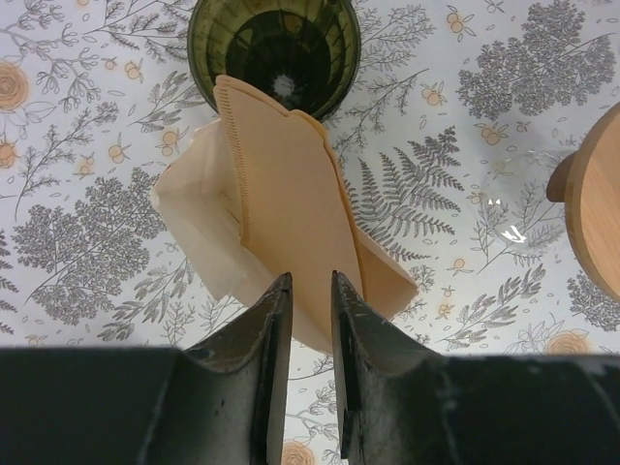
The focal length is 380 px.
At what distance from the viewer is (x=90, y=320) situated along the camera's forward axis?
0.327 meters

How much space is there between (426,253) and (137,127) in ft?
0.870

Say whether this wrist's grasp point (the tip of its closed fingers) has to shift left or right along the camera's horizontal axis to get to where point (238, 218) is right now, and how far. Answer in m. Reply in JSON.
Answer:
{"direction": "left", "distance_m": 0.038}

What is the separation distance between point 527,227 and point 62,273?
0.401m

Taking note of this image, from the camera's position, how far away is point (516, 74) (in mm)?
312

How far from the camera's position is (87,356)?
3.4cm

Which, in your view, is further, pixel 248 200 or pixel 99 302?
pixel 99 302

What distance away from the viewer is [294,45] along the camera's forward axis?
11.03 inches

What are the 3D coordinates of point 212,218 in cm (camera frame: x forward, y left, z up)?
(19.7, 5.4, 0.8)

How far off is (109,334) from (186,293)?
7.8 cm

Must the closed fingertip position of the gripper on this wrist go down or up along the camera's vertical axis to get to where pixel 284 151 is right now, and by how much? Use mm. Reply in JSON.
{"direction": "up", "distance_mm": 55}

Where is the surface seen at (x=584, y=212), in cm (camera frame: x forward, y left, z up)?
(17.8, -12.7, 1.0)

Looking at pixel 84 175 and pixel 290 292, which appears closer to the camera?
pixel 290 292

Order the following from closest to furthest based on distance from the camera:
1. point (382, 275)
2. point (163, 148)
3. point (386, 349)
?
point (386, 349), point (382, 275), point (163, 148)

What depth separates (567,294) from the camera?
1.074ft

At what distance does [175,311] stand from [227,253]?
0.538 feet

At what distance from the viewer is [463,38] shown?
30.9 cm

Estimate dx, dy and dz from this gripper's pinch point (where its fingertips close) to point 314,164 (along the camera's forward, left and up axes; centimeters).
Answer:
(1.0, -0.1, 4.9)

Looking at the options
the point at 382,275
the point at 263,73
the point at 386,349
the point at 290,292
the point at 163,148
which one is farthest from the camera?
the point at 163,148

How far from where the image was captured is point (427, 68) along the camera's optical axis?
311 millimetres

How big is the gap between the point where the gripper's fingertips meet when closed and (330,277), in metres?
0.030

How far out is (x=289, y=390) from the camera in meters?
0.333

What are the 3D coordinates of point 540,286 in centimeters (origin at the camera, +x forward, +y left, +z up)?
(32.7, -19.5, -4.6)

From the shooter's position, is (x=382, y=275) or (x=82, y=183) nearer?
(x=382, y=275)

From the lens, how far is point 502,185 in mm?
319

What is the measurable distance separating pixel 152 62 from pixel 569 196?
0.312 m

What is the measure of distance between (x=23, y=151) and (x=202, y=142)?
0.227 meters
